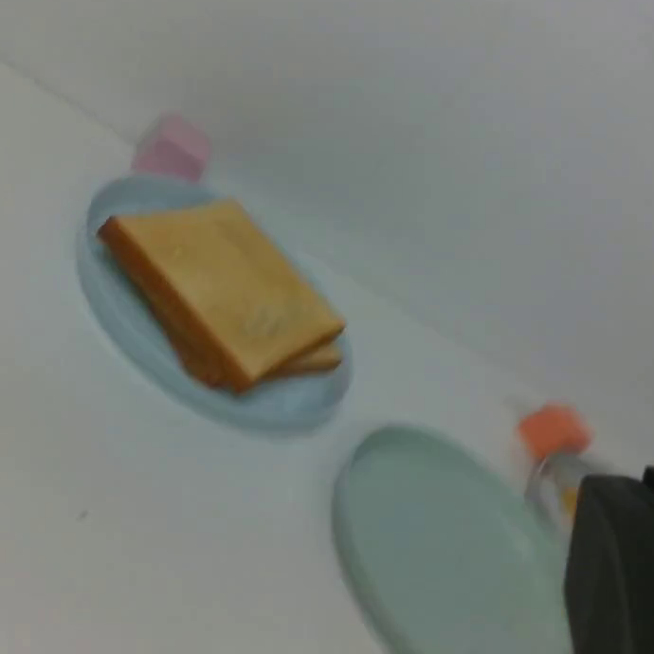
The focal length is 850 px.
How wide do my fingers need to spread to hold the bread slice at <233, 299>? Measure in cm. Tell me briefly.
I'd put it at 10.6 cm.
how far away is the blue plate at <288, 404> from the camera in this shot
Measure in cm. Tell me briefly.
45.7 cm, roughly.
